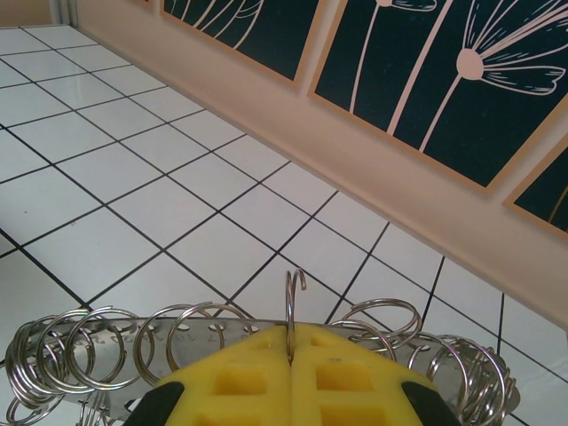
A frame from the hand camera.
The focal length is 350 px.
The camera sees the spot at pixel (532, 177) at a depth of 48.0 centimetres.
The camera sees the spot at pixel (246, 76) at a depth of 64.3 centimetres.
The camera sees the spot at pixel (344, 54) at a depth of 53.6 centimetres.
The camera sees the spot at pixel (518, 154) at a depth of 47.7 centimetres.
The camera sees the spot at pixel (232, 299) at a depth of 38.7 centimetres.
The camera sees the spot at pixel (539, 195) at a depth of 48.6 centimetres.
